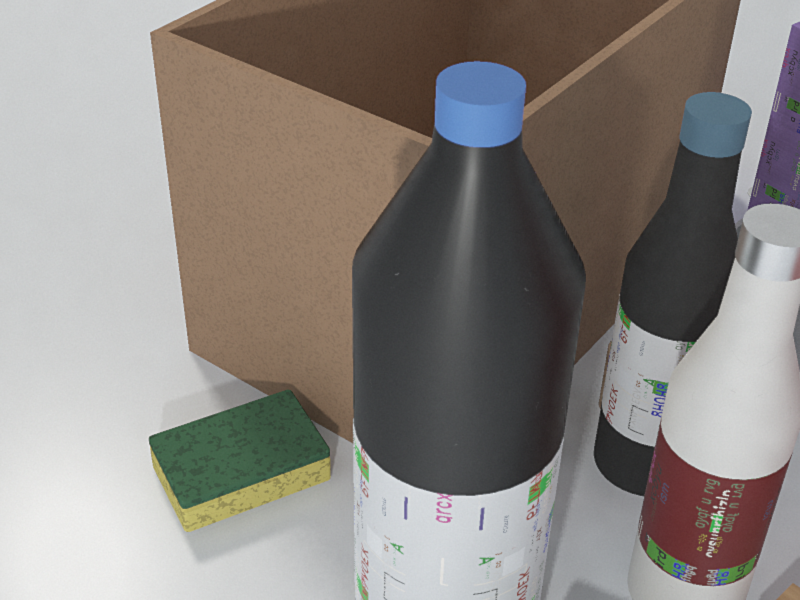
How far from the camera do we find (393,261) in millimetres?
428

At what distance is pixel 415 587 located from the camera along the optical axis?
51.1cm

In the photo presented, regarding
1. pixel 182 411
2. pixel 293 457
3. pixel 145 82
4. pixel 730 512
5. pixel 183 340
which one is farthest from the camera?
pixel 145 82

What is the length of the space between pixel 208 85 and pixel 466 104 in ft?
0.85

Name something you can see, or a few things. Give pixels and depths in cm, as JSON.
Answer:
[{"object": "bottle", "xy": [726, 428], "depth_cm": 51.9}]

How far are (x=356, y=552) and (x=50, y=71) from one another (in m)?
0.65

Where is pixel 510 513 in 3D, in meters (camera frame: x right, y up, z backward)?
(0.044, -0.085, -0.483)

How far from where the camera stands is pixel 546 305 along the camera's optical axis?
1.401 ft

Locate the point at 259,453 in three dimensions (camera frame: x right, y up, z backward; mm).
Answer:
(-77, -84, -663)

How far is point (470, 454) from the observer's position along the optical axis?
1.494ft

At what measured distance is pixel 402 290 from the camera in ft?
1.40

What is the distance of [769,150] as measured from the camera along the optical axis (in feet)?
2.65

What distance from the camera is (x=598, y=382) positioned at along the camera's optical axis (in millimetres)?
750

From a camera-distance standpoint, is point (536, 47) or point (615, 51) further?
point (536, 47)

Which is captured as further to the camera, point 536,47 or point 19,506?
point 536,47

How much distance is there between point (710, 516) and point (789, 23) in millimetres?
728

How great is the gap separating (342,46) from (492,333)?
386 mm

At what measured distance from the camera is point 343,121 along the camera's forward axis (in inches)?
22.51
